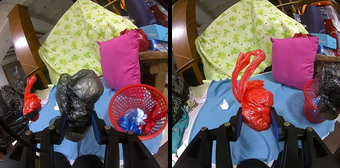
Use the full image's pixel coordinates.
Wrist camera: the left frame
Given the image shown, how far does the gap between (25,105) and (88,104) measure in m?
0.183

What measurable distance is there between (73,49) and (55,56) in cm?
32.2

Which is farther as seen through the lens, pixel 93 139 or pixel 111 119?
pixel 93 139

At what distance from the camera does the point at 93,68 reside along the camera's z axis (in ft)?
3.474

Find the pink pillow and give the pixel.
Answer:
(119,61)

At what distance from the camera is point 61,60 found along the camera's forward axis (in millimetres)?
1184

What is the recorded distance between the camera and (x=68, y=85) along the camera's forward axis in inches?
4.52

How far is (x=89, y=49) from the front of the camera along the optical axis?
42.39 inches

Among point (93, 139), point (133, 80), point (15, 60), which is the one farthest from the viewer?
point (15, 60)

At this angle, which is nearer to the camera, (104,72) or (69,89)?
(69,89)

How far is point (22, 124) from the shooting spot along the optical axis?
0.100 metres

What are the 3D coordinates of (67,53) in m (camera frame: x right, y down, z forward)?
(-0.245, -0.470, 1.153)

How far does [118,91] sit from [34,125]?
0.681m

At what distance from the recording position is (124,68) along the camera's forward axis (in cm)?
36.8

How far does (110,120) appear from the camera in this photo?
0.215 meters

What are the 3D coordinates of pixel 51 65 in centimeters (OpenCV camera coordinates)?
(-50.1, -30.8, 116.2)

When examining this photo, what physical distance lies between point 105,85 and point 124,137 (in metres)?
0.670

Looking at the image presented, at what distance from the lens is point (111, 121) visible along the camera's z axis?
21.1 centimetres
